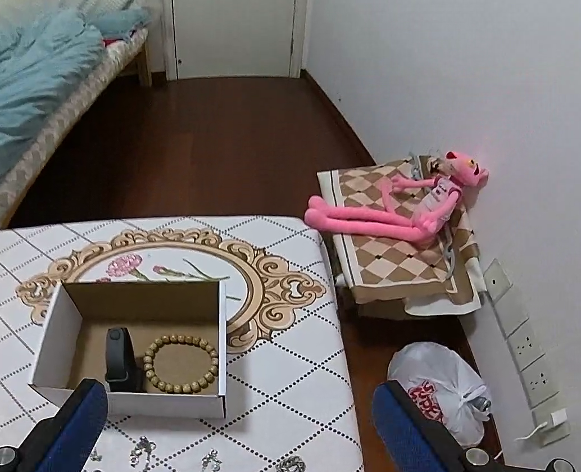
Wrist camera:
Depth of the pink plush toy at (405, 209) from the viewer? 0.95 meters.
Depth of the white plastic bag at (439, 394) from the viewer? 0.61 meters.
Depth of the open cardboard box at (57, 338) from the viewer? 0.28 meters.
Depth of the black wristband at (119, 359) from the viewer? 0.27 meters.
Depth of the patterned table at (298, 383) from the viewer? 0.34 meters.
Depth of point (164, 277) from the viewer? 0.41 meters.
